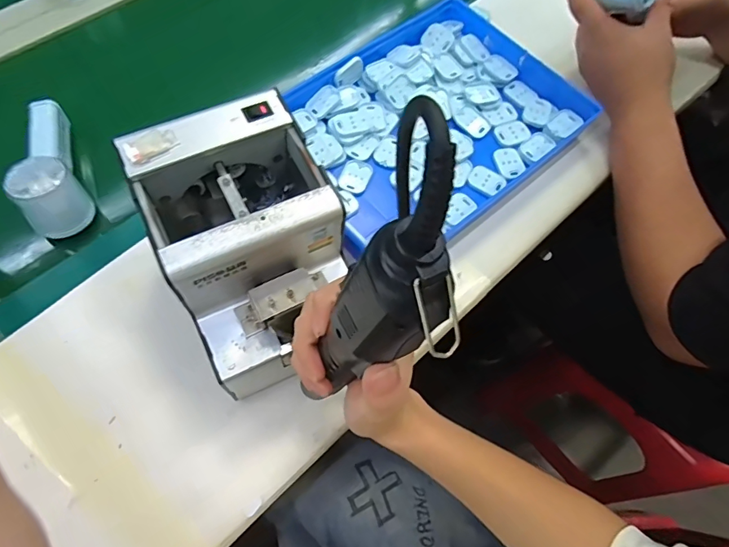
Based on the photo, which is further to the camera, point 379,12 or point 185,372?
point 379,12

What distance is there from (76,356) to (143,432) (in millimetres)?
97

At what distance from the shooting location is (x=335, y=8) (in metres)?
1.700

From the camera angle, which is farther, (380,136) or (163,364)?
(380,136)

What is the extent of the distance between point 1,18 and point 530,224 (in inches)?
27.56

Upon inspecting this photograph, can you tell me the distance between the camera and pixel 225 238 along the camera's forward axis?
0.285 m

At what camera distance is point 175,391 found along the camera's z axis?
0.380m

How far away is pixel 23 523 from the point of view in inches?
8.95

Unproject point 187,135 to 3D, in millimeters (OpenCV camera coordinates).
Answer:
(-125, -97, 316)

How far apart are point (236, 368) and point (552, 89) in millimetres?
468

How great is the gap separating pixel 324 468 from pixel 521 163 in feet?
1.267

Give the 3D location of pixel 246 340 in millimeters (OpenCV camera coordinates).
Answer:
(-88, 50, 326)

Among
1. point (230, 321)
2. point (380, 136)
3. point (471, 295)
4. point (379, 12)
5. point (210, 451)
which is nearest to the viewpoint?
point (230, 321)

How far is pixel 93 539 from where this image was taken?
1.084ft

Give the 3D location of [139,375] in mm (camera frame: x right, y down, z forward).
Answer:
(-200, 91, 386)

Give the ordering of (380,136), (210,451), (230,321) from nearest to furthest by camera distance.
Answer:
1. (230,321)
2. (210,451)
3. (380,136)

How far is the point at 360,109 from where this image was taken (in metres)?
0.512

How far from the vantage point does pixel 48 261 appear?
44.7 cm

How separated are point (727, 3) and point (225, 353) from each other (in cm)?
64.8

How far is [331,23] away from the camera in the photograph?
1739 millimetres

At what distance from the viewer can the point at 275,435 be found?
1.217ft

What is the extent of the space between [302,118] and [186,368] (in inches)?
11.40

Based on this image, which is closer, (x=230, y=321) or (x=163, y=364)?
(x=230, y=321)
